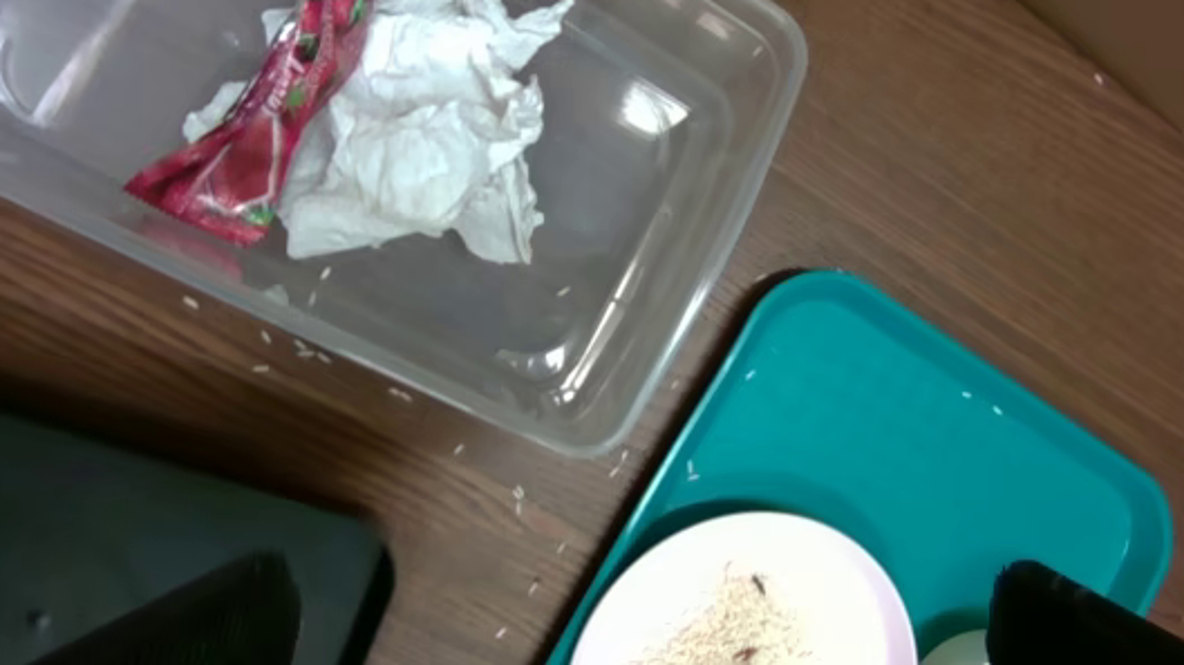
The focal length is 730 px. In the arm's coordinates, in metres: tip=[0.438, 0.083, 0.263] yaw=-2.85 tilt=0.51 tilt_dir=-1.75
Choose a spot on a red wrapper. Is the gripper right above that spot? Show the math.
Red wrapper: at (213, 184)
Going straight down, the gripper lands at: (525, 420)
Gap right in the picture ≈ -0.121 m
Gap up in the picture ≈ 0.090 m
Picture right, in the arm's axes = (cos(yaw), sin(yaw)) = (cos(-2.85), sin(-2.85)) = (-0.958, -0.287)
Picture up, in the arm's axes = (-sin(yaw), cos(yaw)) = (0.287, -0.958)
Move = gap right · picture right + gap up · picture up = -0.121 · (-0.958, -0.287) + 0.090 · (0.287, -0.958) = (0.142, -0.051) m
Goal = tip + move = (0.438, 0.083) + (0.142, -0.051) = (0.580, 0.032) m
Distance to move = √(0.142² + (-0.051)²) = 0.151 m
Lined up (within 0.02 m)? 0.151 ≥ 0.02, so no
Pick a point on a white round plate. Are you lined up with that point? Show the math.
White round plate: at (820, 574)
Going straight down, the gripper lands at: (525, 420)
Gap right in the picture ≈ 0.162 m
Gap up in the picture ≈ -0.094 m
Picture right, in the arm's axes = (cos(yaw), sin(yaw)) = (cos(-2.85), sin(-2.85)) = (-0.958, -0.287)
Picture up, in the arm's axes = (-sin(yaw), cos(yaw)) = (0.287, -0.958)
Move = gap right · picture right + gap up · picture up = 0.162 · (-0.958, -0.287) + (-0.094) · (0.287, -0.958) = (-0.182, 0.044) m
Goal = tip + move = (0.438, 0.083) + (-0.182, 0.044) = (0.256, 0.127) m
Distance to move = √((-0.182)² + 0.044²) = 0.187 m
Lined up (within 0.02 m)? 0.187 ≥ 0.02, so no
